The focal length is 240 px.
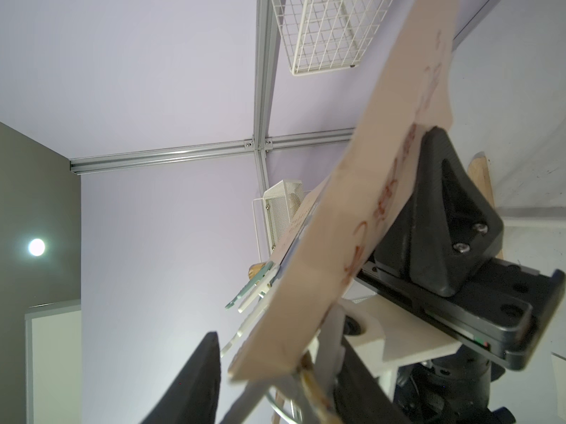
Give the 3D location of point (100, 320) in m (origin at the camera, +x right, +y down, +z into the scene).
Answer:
(-0.496, 0.274, 0.623)

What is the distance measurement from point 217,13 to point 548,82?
49.3 cm

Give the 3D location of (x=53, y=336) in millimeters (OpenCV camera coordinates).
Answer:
(-756, 382, 749)

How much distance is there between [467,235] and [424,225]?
3.3 centimetres

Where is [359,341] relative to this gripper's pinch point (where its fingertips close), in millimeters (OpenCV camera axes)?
(37, 4, 10)

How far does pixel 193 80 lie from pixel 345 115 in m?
0.443

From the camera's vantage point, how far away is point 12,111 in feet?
1.438

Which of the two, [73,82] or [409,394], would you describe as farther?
[73,82]

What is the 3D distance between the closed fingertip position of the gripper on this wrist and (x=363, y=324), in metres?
0.048

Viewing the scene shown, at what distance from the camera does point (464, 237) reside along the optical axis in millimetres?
142

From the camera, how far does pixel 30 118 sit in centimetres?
46.8

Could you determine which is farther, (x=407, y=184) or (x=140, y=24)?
(x=140, y=24)

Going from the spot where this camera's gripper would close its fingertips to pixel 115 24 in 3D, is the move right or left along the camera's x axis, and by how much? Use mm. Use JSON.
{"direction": "left", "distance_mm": 240}

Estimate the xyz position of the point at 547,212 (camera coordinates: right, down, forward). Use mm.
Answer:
(404, 1, 386)

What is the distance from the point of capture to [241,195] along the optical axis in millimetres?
734

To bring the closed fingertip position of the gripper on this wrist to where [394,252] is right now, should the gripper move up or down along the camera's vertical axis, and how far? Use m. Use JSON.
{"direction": "up", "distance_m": 0.026}

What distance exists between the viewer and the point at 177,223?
69.3 centimetres

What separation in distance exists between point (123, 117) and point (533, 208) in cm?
80.6

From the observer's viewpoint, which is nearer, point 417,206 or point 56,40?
point 417,206

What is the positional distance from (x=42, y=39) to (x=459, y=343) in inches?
22.62

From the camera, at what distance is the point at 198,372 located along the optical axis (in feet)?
0.235

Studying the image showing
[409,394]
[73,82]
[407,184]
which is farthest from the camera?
[73,82]

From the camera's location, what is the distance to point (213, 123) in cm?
62.6

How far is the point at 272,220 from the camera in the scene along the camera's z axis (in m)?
0.703

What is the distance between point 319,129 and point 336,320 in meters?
0.741

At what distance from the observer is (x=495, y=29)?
412mm

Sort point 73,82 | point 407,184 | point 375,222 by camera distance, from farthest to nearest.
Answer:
point 73,82 → point 407,184 → point 375,222
